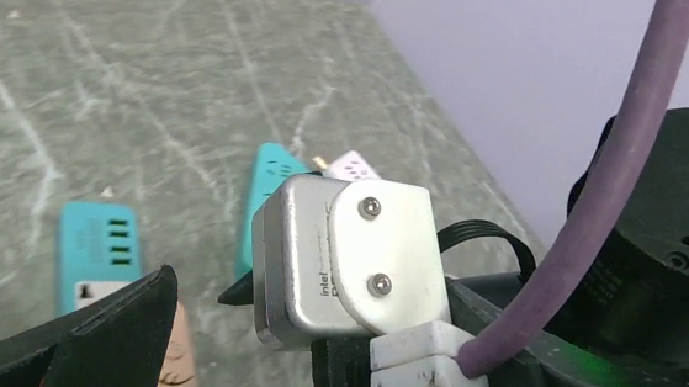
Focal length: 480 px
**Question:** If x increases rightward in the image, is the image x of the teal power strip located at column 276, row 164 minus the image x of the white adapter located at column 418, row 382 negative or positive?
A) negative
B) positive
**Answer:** A)

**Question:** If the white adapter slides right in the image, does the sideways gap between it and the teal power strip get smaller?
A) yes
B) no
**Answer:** B)

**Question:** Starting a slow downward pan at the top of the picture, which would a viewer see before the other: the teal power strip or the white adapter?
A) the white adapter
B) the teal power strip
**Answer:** B)

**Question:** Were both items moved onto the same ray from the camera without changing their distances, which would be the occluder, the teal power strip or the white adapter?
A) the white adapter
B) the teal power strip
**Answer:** A)

